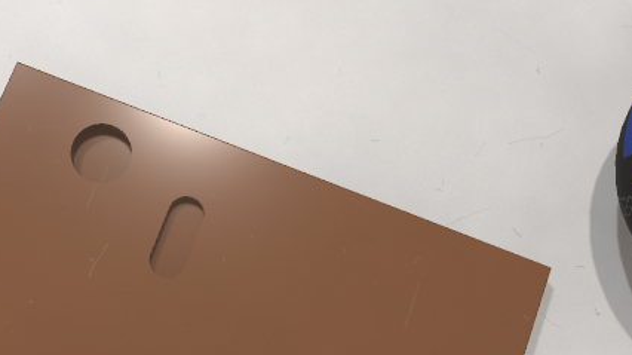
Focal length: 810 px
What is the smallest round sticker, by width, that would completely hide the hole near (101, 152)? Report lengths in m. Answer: 0.019
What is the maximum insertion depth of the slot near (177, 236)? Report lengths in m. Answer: 0.004
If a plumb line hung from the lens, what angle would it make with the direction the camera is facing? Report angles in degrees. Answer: 14
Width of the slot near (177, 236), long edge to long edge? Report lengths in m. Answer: 0.011
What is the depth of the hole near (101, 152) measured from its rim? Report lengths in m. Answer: 0.006
